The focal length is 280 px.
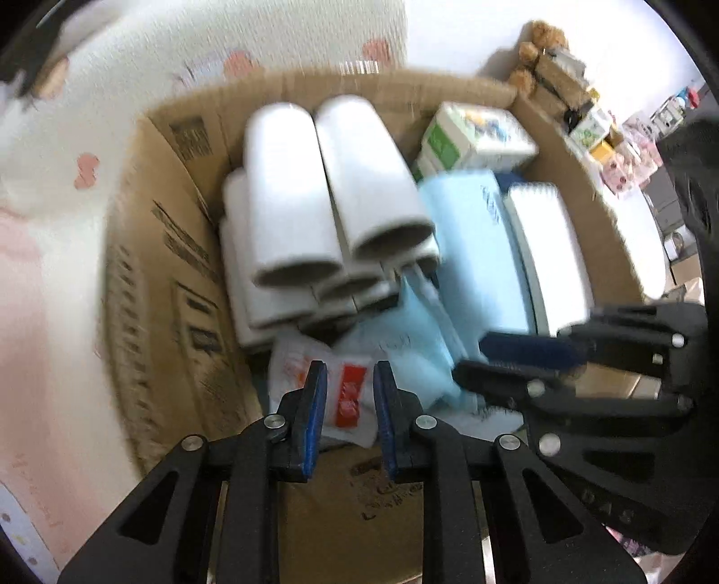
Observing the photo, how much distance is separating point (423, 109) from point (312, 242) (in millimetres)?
159

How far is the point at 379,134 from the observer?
0.466 ft

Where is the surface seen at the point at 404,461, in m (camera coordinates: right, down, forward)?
(0.014, 0.045, 0.067)

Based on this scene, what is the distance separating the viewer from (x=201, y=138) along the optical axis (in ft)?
0.454

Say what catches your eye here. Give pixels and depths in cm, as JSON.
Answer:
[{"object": "cardboard box", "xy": [171, 252], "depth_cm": 12.0}, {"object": "spiral notepad", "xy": [548, 252], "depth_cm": 16.2}]

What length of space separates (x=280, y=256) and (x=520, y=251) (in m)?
0.158

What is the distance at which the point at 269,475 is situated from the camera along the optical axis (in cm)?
5.7

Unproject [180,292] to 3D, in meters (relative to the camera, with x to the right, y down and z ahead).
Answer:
(-0.090, -0.004, 0.122)

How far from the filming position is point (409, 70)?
146mm

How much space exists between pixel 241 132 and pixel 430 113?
14.9 centimetres

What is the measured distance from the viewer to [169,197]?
0.124 m

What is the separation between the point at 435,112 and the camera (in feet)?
0.605

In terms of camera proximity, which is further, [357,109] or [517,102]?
[517,102]

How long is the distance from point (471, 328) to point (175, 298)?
171 millimetres

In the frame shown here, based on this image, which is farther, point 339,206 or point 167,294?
point 339,206

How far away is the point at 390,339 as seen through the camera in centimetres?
18.0

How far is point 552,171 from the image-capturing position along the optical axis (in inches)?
6.89
